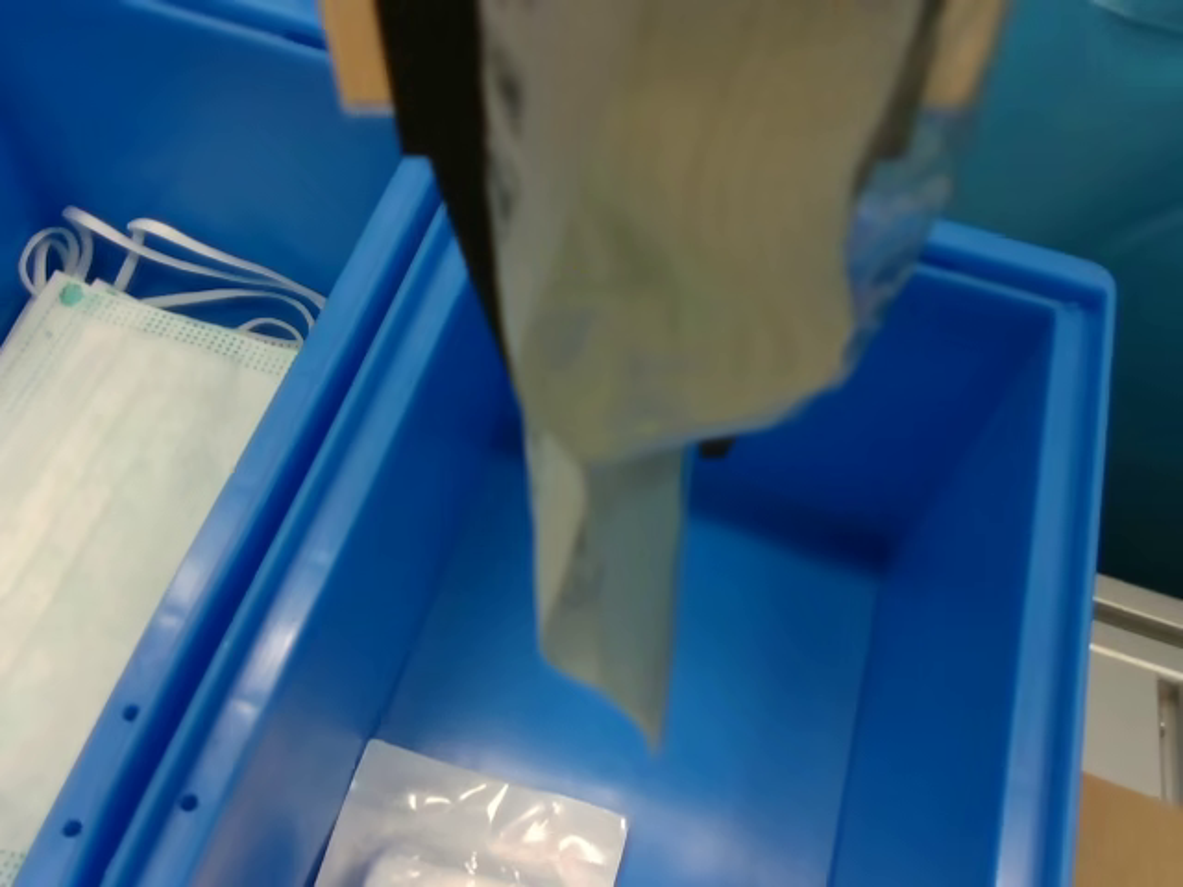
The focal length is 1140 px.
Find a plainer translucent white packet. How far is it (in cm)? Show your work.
Pixel: (420, 821)
Endpoints: (341, 814), (614, 814)
Span in pixels = 614 − 341 = 273 px
Real span ≈ 7.4 cm
Distance = focal length × real span / span in pixels = 1140 × 7.4 / 273 = 30.9 cm
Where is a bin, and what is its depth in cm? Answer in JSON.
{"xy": [877, 693], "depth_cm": 33.3}
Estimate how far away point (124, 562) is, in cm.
32.8
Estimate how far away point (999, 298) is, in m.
0.278
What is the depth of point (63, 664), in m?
0.311
